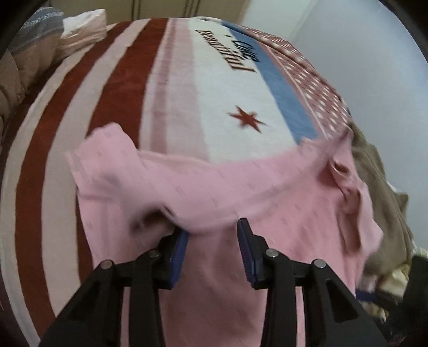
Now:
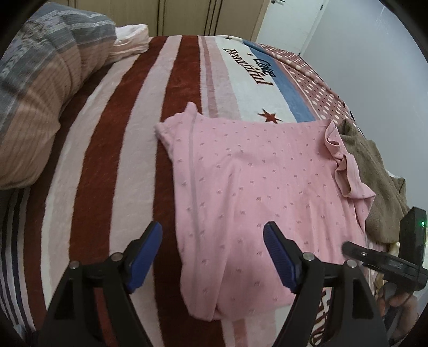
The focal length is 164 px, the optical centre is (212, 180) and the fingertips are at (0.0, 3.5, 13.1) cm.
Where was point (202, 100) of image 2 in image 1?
[146, 99]
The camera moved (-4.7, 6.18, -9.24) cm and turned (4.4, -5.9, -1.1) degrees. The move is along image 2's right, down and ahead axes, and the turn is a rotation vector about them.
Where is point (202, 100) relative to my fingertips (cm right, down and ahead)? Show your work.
Match in image 1: (146, 99)
Lens distortion: too large to triangulate
Depth by eye ≈ 29.8 cm
Right of the camera ≈ -2.0 cm
Down from the camera ≈ -15.8 cm
From the fingertips = (right, down, depth) − fingertips = (-2.0, -15.8, 29.8) − (0.0, 3.5, 13.1) = (-2.0, -19.3, 16.7) cm
Is that point where the fingertips would close? no
